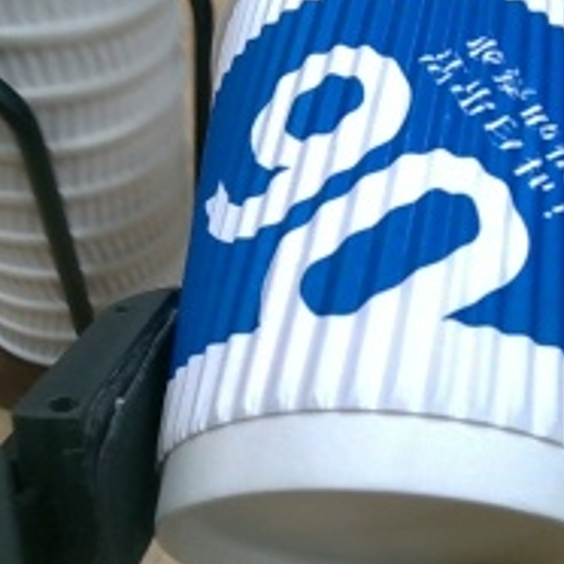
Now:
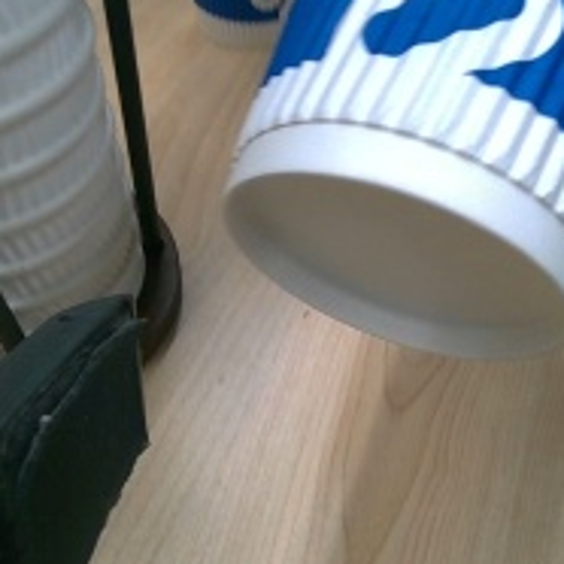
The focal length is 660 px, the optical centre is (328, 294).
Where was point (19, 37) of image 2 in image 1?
[138, 69]
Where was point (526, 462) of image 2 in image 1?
hidden
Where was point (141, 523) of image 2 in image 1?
hidden
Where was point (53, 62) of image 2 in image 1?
[157, 91]
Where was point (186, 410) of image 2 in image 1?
hidden
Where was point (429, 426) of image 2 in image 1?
hidden
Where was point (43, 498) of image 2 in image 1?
on the gripper
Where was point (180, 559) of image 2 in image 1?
hidden
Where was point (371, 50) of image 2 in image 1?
moved
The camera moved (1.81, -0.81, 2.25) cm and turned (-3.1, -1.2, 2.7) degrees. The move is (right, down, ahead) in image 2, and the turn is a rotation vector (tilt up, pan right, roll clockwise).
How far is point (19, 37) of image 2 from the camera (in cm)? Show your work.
Same point in image 1: (138, 69)
Lens distortion: small
Without the rotation = (138, 69) rotated by (3.1, 1.2, -2.7) degrees = (138, 39)
Shift in x = 138 - 19 = 119 px
Pixels from centre = 138 - 328 = -190 px
Depth = (focal length · move right - pixels from centre · move ahead) / shift = (660 · 1.81 - (-190) · 2.25) / 119 = (1194.6 - (-427.5)) / 119 = 1622.1 / 119 = 13.6 cm
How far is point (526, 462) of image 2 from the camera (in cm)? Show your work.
Same point in image 1: hidden, so can't triangulate
Depth by eye ≈ 21.3 cm
